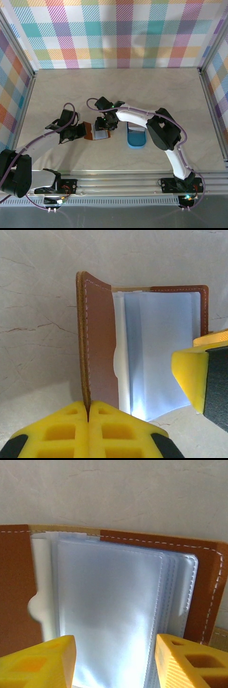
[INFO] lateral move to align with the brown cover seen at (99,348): 0.7 centimeters right
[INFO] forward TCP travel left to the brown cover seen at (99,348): 3.5 centimeters
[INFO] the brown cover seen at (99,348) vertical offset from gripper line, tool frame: 1.6 centimeters up
